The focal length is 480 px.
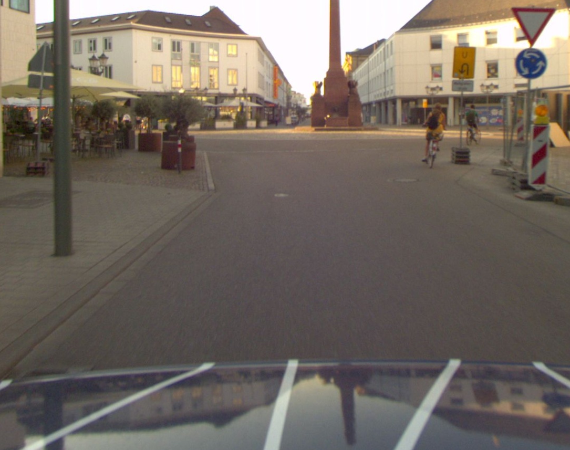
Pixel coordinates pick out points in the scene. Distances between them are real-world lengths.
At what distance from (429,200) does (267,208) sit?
113 inches

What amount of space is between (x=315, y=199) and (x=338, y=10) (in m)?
27.9

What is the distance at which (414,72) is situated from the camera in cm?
5531

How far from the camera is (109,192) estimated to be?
10.0 metres

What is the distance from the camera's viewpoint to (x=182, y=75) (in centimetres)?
5344

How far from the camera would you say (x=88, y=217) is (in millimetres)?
7810

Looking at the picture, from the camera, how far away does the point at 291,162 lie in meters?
15.3

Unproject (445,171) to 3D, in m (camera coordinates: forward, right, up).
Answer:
(12.02, 4.08, 1.34)

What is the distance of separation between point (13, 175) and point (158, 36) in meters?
44.7

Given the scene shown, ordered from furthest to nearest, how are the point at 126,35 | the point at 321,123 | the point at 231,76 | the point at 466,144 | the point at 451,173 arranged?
the point at 231,76, the point at 126,35, the point at 321,123, the point at 466,144, the point at 451,173

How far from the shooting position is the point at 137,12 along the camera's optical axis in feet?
175

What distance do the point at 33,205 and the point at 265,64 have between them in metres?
63.5

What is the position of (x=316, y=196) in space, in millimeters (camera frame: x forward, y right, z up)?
(9429, 630, 582)

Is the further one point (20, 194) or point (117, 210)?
point (20, 194)

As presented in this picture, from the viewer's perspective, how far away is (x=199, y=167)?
15542 mm

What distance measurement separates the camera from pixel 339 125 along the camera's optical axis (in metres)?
33.0

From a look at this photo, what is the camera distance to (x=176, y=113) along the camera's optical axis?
13175mm

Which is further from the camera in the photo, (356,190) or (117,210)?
(356,190)

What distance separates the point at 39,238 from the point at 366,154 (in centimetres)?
1214

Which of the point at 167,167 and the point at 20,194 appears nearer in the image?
the point at 20,194

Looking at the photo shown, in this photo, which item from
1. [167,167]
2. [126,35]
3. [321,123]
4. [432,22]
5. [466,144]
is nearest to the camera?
[167,167]

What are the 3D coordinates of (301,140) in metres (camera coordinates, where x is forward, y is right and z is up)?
(25.13, 0.90, 4.48)

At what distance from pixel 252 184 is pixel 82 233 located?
5188mm
